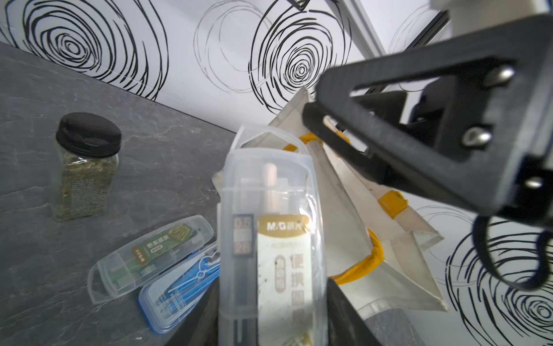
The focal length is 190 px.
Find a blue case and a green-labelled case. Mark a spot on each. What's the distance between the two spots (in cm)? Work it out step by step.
Blue case: at (179, 293), depth ≈ 21.1 cm
Green-labelled case: at (155, 254), depth ≈ 22.0 cm
Gap across the image ≈ 4.9 cm
Depth gap = 22.0 − 21.1 = 0.9 cm
Distance = √(gap across the image² + depth gap²) = √(4.9² + 0.9²) = 5.0 cm
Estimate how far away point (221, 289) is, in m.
0.07
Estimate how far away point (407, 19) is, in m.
0.58
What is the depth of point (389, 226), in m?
0.30
